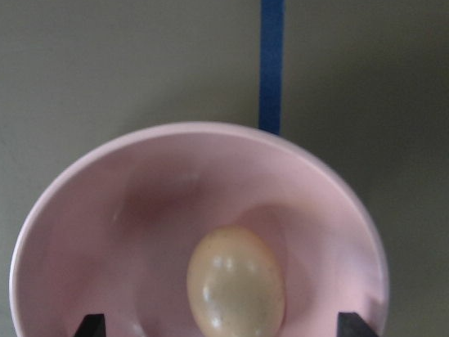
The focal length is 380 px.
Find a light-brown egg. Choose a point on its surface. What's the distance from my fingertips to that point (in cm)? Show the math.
Where the fingertips would meet: pixel (218, 322), depth ≈ 16.0 cm
Light-brown egg: pixel (237, 289), depth ≈ 15.8 cm
Ahead = object depth − fingertip depth = 15.8 − 16.0 = -0.2 cm
Right of the fingertips ≈ 0.8 cm
Down from the fingertips ≈ -1.4 cm
Straight-line distance = √(ahead² + right² + down²) = √((-0.2)² + 0.8² + (-1.4)²) = 1.6 cm
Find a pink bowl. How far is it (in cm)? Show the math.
Position in the image: (90, 192)
Edge pixels: (14, 251), (383, 251)
Span in pixels = 383 − 14 = 369 px
True span ≈ 12.5 cm
Depth = focal length × true span / span in pixels = 380 × 12.5 / 369 = 12.9 cm
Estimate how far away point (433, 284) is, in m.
0.19
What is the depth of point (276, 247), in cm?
17.7
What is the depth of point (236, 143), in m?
0.12
